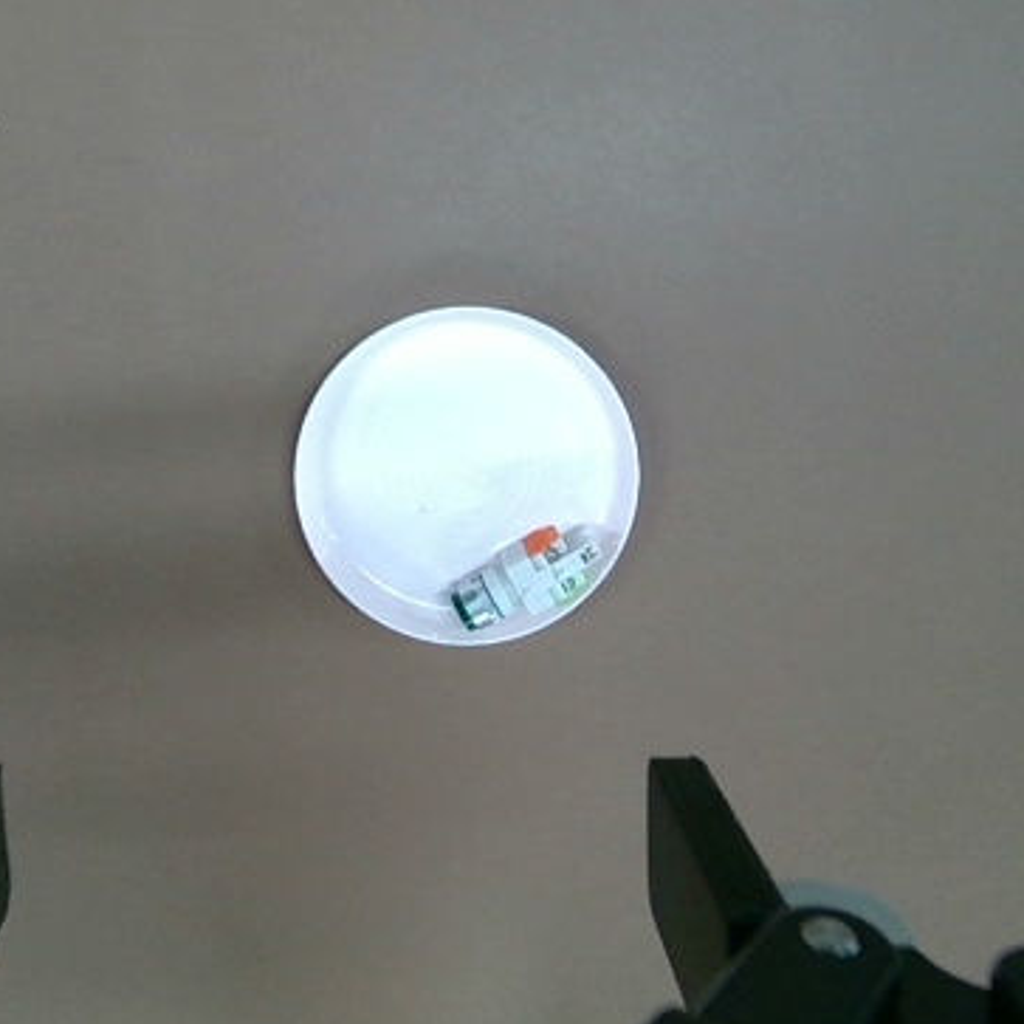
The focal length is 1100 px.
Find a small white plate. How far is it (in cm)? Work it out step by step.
Pixel: (464, 430)
Endpoints: (294, 476), (638, 476)
Size in the image = 638 - 294 = 344 px
Actual size ≈ 18.5 cm
Depth = focal length × actual size / size in the image = 1100 × 18.5 / 344 = 59.2 cm
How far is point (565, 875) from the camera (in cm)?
62.7
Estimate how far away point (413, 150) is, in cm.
58.1
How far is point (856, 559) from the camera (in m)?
0.60
